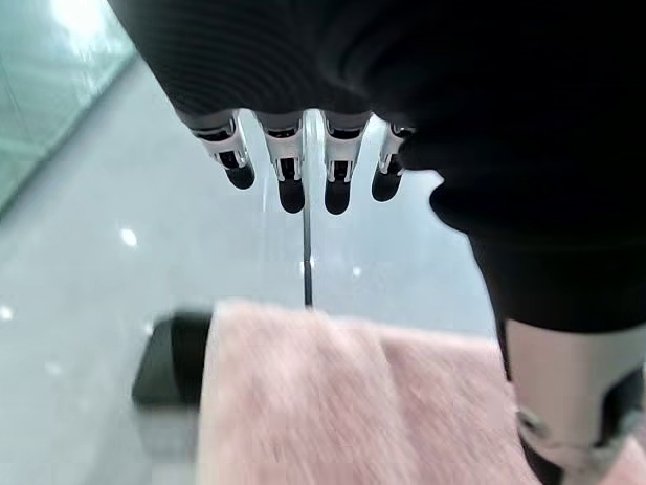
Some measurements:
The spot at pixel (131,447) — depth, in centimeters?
About 17.6 cm.
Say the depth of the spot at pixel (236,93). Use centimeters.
It's roughly 8.9 cm from the lens.
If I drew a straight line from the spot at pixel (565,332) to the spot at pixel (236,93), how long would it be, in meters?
It's about 0.092 m.
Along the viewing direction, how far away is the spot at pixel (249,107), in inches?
That's 3.7 in.
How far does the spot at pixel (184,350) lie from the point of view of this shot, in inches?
It's 7.4 in away.
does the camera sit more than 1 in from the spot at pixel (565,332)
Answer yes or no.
yes
